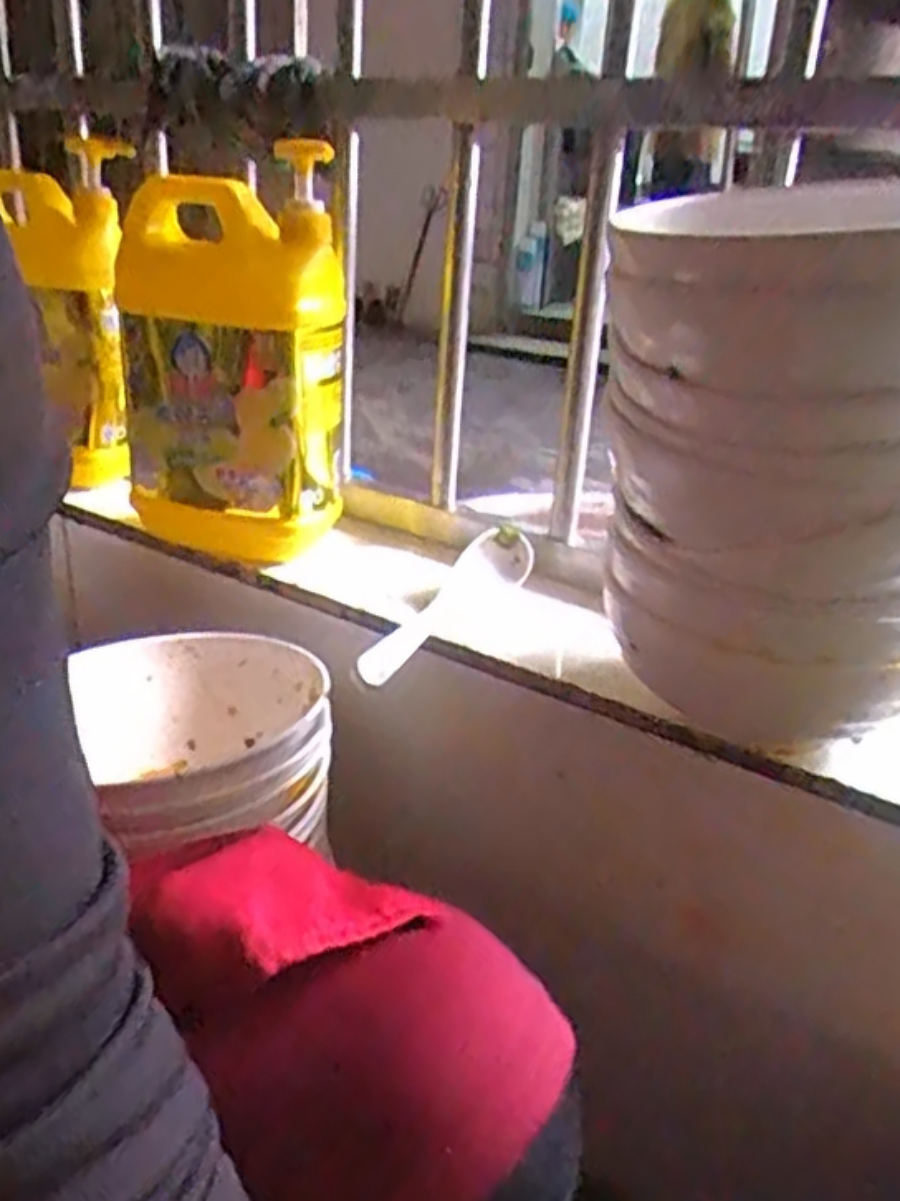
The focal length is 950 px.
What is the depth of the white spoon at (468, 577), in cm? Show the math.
Opposite edges: (369, 687), (524, 533)
Real span across the view ≈ 15.4 cm
Span in pixels = √((524 − 369)² + (687 − 533)²) = 218 px
Depth = focal length × real span / span in pixels = 950 × 15.4 / 218 = 67.1 cm
